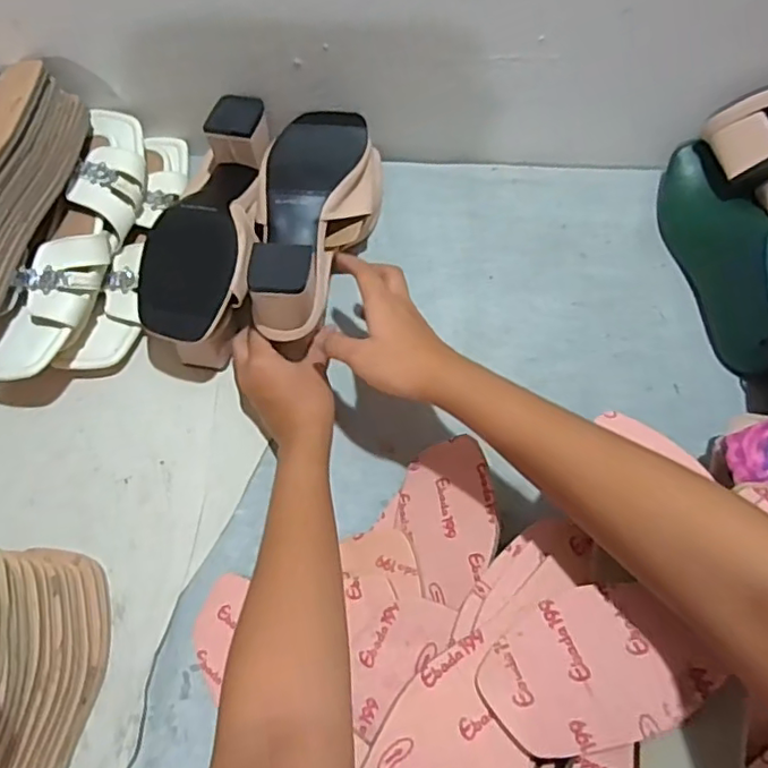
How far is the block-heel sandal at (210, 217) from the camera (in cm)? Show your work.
Opposite edges: (231, 96), (185, 366)
Real size: about 24.5 cm
Size in the image = sqrt((231 - 185)^2 + (366 - 96)^2) = 274 px
Focal length: about 650 px
Depth = focal length * real size / size in the image = 650 * 24.5 / 274 = 58.1 cm
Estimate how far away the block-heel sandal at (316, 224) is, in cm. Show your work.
Opposite edges: (331, 112), (297, 357)
Real size: about 21.8 cm
Size in the image = sqrt((331 - 297)^2 + (357 - 112)^2) = 247 px
Depth = focal length * real size / size in the image = 650 * 21.8 / 247 = 57.4 cm
